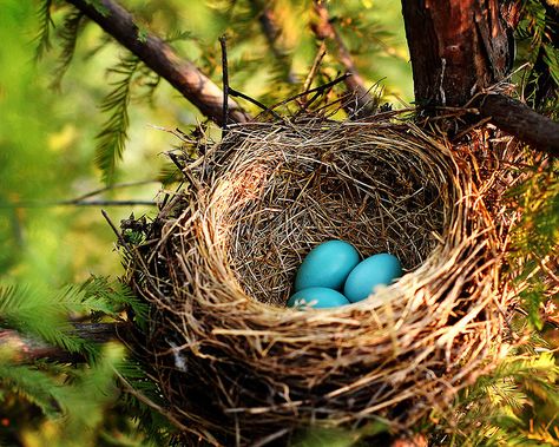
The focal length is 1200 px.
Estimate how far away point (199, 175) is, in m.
0.477
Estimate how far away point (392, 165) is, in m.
0.481
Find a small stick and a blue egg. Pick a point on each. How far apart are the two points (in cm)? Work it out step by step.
Small stick: at (224, 81), depth ≈ 47.3 cm
Blue egg: at (327, 265), depth ≈ 49.1 cm
Difference across the image ≈ 8.4 cm
Depth difference = 49.1 - 47.3 = 1.8 cm
Total distance = √(difference across the image² + depth difference²) = √(8.4² + 1.8²) = 8.6 cm
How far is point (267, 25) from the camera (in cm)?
61.0
